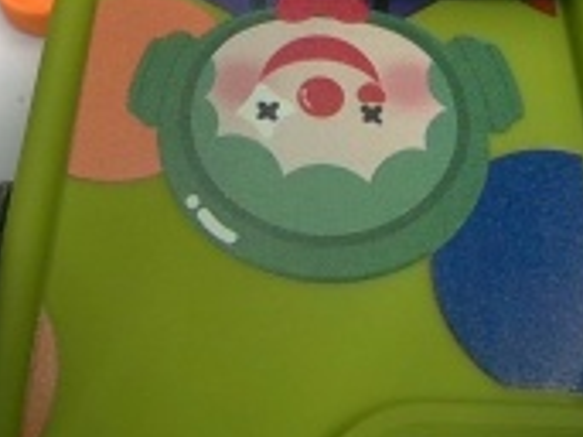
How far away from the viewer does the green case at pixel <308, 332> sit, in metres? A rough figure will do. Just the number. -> 0.07
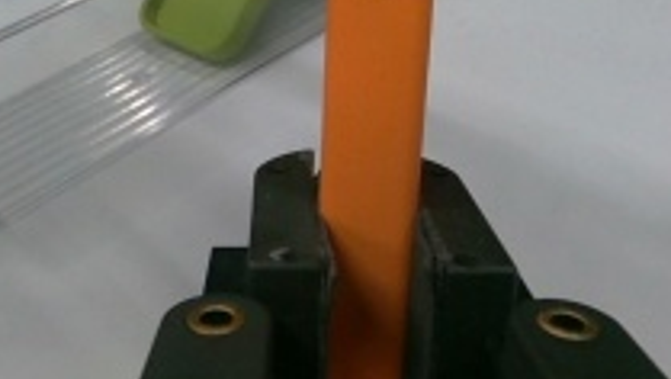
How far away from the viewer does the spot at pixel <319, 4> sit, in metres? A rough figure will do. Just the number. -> 0.38
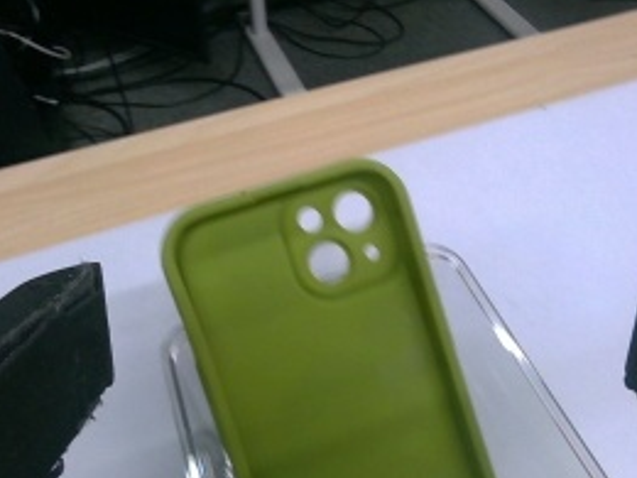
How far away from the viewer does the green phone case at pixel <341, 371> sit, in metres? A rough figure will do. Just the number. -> 0.16
